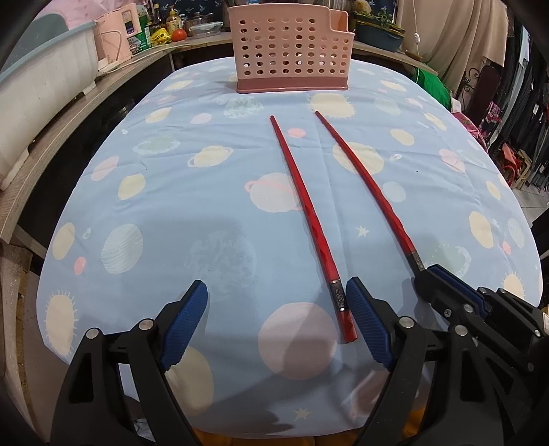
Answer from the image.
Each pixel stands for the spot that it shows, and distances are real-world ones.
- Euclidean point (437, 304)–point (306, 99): 28.2 centimeters
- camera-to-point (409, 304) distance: 11.6 centimeters
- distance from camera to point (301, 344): 10.8 centimeters
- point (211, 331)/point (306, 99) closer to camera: point (211, 331)
